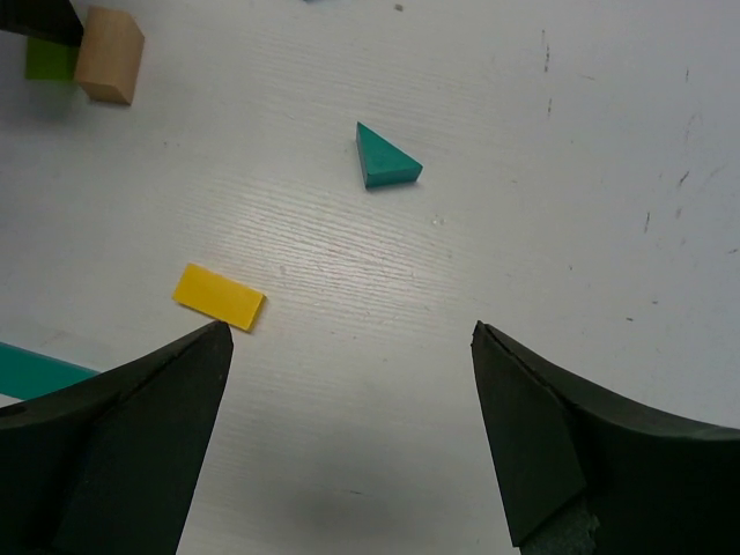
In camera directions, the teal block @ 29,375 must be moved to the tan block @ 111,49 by 0.039m to the right, 0.196m up and 0.015m forward.
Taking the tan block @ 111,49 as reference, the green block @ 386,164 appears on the right side in the photo.
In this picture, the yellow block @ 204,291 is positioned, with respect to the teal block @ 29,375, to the right.
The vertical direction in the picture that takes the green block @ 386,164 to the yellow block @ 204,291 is down.
